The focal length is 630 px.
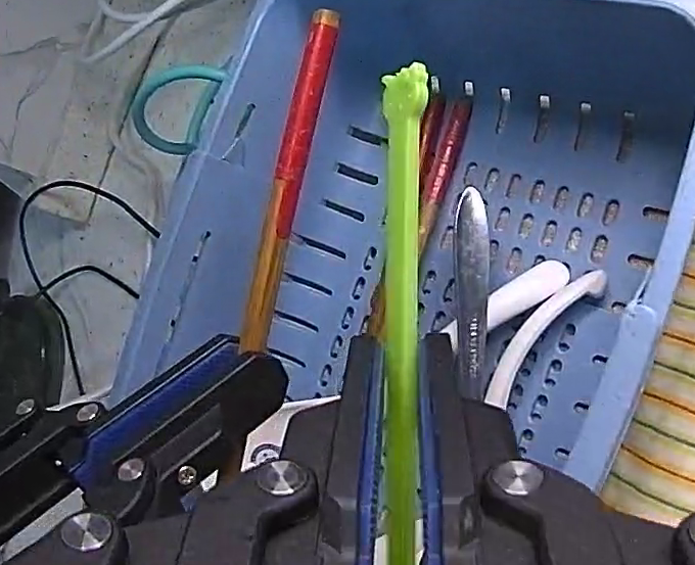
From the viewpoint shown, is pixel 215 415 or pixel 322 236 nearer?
pixel 215 415

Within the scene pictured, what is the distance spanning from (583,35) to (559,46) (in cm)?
1.4

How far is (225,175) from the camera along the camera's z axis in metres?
0.245

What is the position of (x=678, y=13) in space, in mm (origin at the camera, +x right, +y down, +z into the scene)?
(84, -67, 134)

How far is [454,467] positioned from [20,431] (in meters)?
0.138

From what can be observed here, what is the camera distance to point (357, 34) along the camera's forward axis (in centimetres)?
24.0

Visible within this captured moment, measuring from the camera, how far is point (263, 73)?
24.1 centimetres

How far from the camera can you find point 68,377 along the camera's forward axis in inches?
16.57

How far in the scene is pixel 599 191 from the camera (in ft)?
0.708

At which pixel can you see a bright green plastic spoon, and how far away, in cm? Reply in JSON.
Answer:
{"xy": [403, 219], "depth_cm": 12.3}

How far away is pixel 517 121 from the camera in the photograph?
0.238 meters

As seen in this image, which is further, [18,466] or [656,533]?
[18,466]

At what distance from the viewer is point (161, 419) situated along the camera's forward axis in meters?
0.148

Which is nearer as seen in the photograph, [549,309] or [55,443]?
[55,443]

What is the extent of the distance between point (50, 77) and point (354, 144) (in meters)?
0.256

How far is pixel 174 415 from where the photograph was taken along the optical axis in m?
0.148

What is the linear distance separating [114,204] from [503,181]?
0.946ft

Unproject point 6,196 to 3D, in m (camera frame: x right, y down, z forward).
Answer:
(-0.317, -0.069, 0.521)
